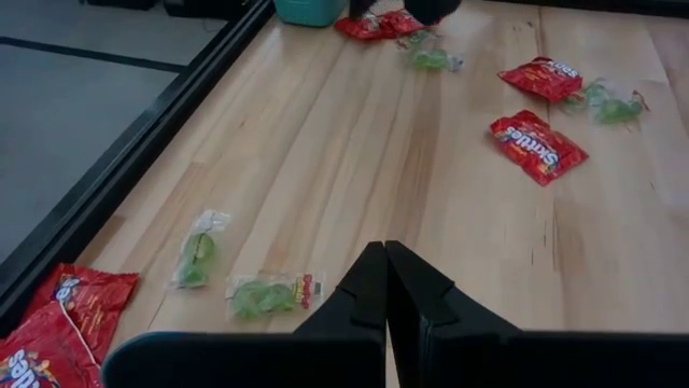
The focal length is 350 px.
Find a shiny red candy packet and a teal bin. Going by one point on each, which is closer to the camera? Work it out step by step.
Shiny red candy packet: pixel (539, 149), depth ≈ 33.5 cm
Teal bin: pixel (321, 16), depth ≈ 48.3 cm
Comparison: 33.5 < 48.3
Closer: shiny red candy packet
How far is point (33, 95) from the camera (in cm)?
178.2
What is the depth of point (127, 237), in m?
0.30
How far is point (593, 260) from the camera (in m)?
0.28
